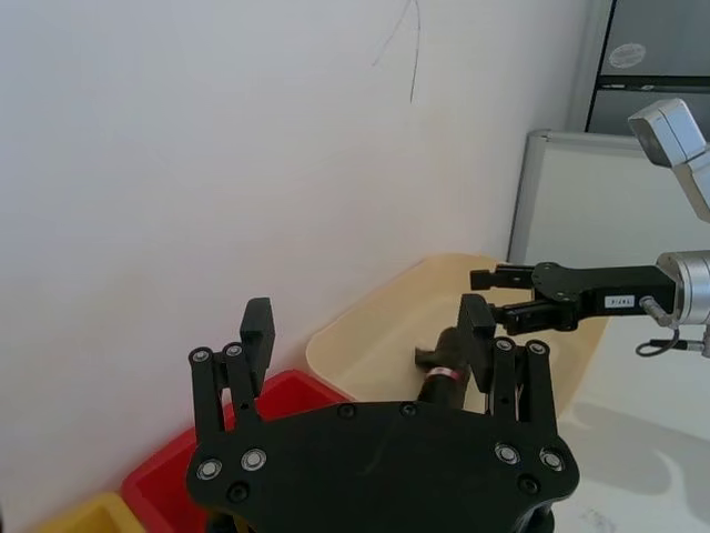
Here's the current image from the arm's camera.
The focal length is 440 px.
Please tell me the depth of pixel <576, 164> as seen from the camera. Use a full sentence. Seen from the camera, pixel <576, 164> lies at a depth of 844 mm.
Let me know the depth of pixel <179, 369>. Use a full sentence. Pixel <179, 369> appears at a camera distance of 358 mm.
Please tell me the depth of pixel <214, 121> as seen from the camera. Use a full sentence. From where the picture was taken, pixel <214, 121> is about 324 mm away.
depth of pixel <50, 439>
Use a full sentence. Seen from the camera, pixel <50, 439> lies at a depth of 284 mm.
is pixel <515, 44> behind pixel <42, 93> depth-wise Yes.
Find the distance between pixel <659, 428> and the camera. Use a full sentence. From the lens, pixel <659, 428> is about 527 mm away.
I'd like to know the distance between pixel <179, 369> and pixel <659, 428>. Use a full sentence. In the real scene, pixel <179, 369> and pixel <659, 428> are separated by 555 mm, point to point.
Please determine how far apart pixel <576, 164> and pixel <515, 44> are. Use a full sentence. A string stretched from pixel <576, 164> to pixel <515, 44> would measure 270 mm.
